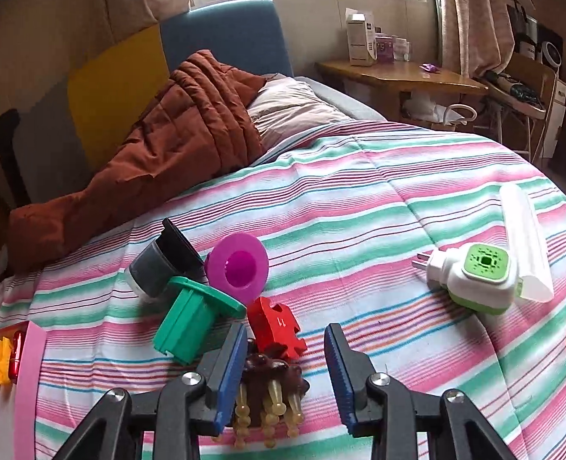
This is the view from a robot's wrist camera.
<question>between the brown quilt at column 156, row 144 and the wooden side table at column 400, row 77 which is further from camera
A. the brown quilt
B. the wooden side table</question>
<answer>B.</answer>
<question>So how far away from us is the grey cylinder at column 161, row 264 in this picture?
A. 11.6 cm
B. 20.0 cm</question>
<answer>B.</answer>
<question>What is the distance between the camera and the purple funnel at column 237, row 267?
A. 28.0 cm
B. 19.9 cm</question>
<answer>B.</answer>
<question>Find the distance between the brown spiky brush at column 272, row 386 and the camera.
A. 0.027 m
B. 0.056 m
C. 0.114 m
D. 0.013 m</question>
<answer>C.</answer>
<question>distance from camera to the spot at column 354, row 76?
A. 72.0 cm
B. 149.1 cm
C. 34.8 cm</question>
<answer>A.</answer>
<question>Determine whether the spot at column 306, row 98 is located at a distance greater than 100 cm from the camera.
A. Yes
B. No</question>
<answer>B.</answer>
